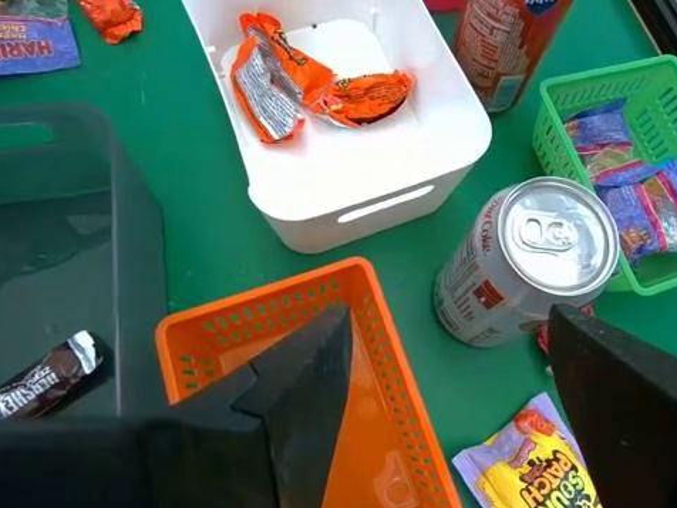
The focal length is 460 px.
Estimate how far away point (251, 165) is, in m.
0.264
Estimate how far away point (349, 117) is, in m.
0.321
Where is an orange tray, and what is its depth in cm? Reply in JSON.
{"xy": [367, 414], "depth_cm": 27.7}
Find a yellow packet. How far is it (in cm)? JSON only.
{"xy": [535, 463], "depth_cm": 26.0}
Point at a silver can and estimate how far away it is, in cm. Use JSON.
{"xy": [529, 278], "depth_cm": 18.7}
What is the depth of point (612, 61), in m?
0.393
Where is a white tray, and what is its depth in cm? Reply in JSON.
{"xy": [377, 170], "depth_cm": 32.9}
